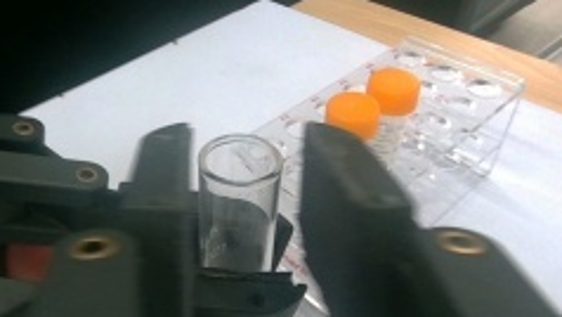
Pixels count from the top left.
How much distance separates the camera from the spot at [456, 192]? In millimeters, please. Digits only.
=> 339
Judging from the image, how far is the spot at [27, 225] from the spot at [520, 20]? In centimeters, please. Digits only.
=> 216.7
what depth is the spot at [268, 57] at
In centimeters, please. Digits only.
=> 47.0
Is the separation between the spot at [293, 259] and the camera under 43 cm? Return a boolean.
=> True
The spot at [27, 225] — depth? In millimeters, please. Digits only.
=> 112
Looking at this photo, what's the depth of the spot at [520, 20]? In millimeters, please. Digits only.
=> 2006
